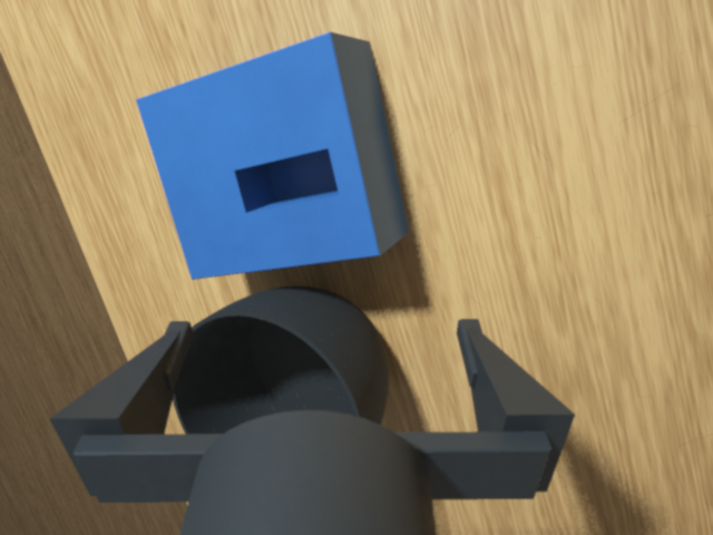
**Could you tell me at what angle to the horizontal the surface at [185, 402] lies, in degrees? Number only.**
90

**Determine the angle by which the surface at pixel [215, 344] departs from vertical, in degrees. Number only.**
7

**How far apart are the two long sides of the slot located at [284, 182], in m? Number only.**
0.020

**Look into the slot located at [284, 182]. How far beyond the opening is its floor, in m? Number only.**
0.028

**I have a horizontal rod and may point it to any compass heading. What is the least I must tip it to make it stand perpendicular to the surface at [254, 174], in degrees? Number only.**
0

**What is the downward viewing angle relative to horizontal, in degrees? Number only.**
61

